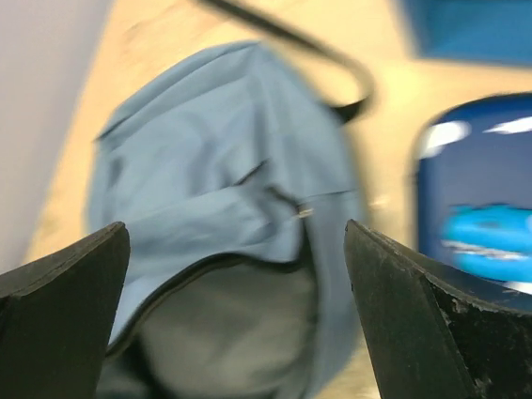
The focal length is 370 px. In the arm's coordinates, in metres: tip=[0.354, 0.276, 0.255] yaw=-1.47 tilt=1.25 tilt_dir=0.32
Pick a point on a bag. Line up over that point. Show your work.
Bag: pixel (224, 164)
Going straight down, the gripper lands at: (380, 270)
Offset right in the picture ≈ -0.129 m
Offset up in the picture ≈ 0.109 m
Picture right, in the arm's axes = (cos(yaw), sin(yaw)) = (cos(-1.47), sin(-1.47)) = (0.101, -0.995)
Picture up, in the arm's axes = (-sin(yaw), cos(yaw)) = (0.995, 0.101)
Move = offset right × picture right + offset up × picture up = -0.129 × (0.101, -0.995) + 0.109 × (0.995, 0.101) = (0.095, 0.139) m
Goal = tip + move = (0.354, 0.276) + (0.095, 0.139) = (0.449, 0.415) m
Length of the move = √(0.095² + 0.139²) = 0.168 m
Lined up to begin with (within 0.02 m)? 0.168 ≥ 0.02, so no
